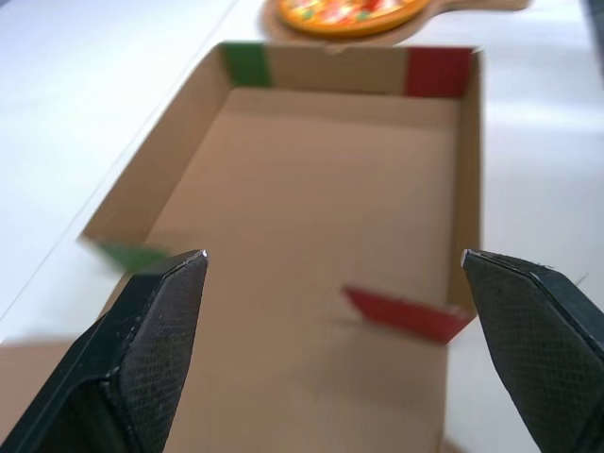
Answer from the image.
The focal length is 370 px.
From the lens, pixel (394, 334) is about 0.208 metres away.
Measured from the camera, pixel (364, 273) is 0.229 metres away.
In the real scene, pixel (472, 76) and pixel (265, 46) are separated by 0.172 metres, point to point.
